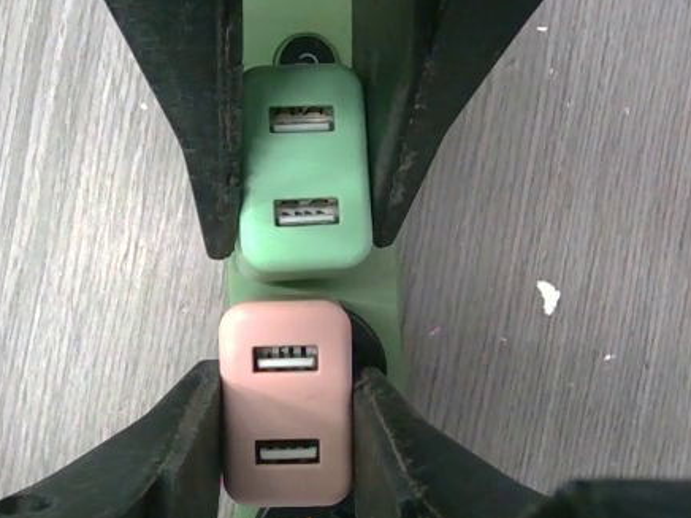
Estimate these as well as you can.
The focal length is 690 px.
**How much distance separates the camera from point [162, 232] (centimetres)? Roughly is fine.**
roughly 20 cm

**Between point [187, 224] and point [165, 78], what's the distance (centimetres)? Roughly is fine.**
roughly 11 cm

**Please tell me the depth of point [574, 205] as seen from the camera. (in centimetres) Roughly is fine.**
roughly 22 cm

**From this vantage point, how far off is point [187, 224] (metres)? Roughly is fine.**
roughly 0.20 m

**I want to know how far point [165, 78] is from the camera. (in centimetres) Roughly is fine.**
roughly 10 cm

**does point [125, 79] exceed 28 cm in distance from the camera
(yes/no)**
no

